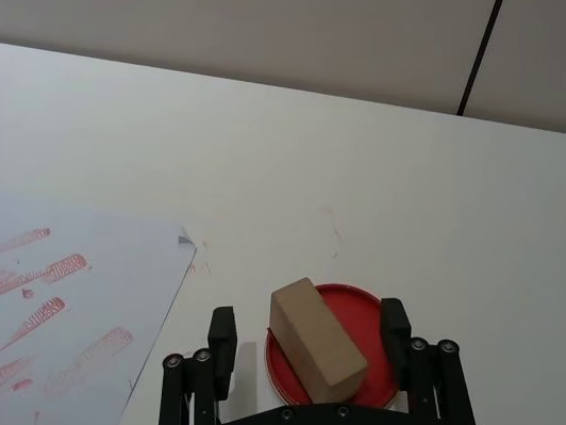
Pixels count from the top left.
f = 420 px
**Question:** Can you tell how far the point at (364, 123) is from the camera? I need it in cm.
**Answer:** About 30.2 cm

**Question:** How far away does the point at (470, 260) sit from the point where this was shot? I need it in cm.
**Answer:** About 22.7 cm

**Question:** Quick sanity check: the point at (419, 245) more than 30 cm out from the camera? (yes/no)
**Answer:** No

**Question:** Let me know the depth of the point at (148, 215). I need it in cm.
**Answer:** About 25.3 cm

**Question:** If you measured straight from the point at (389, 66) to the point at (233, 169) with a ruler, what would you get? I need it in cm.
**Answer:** About 14.1 cm

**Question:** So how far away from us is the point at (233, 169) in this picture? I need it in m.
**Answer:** About 0.275 m

